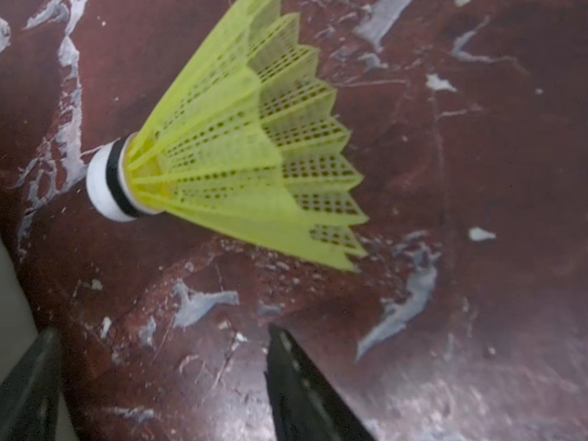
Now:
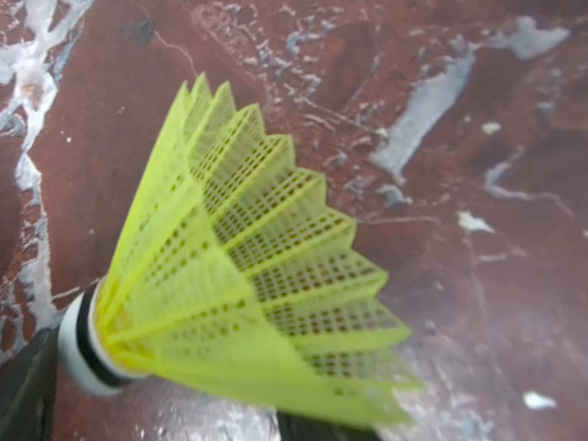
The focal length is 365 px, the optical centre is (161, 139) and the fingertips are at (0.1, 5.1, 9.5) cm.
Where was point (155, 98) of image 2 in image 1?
out of view
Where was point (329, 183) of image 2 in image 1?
[319, 53]
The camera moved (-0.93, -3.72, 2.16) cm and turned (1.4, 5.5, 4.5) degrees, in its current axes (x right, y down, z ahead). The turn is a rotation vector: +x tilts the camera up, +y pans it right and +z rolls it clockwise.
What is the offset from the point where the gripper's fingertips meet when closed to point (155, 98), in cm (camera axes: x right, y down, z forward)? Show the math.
Same point in image 1: out of view, so can't triangulate
Depth: about 11.3 cm
Right of the camera = (x - centre x) * depth / focal length = (155 - 161) * 11.3 / 365 = -0.2 cm
Down from the camera = (y - centre y) * depth / focal length = (98 - 139) * 11.3 / 365 = -1.3 cm
From the fingertips = (right, down, depth) - fingertips = (-0.2, -1.3, 11.3) - (0.1, 5.1, 9.5) = (-0.3, -6.4, 1.8) cm
Between the fingers? no
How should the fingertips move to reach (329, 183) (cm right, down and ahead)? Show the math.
Same point in image 1: (319, 53)
Lens distortion: small
With the camera's turn undone = (319, 53) rotated by (-1.4, -5.5, -4.5) degrees = (272, 55)
Shift in y = 55 - 183 = -128 px
Pixels from centre = 55 - 139 = -84 px
Depth = (focal length * move down - pixels from centre * move ahead) / shift = (365 * (-3.72) - (-84) * 2.16) / (-128) = (-1357.8 - (-181.44)) / (-128) = -1176.36 / (-128) = 9.2 cm
Right of the camera = (x - centre x) * depth / focal length = (329 - 161) * 9.2 / 365 = 4.2 cm
Down from the camera = (y - centre y) * depth / focal length = (183 - 139) * 9.2 / 365 = 1.1 cm
From the fingertips = (right, down, depth) - fingertips = (4.2, 1.1, 9.2) - (0.1, 5.1, 9.5) = (4.1, -4.0, -0.3) cm
Between the fingers? no
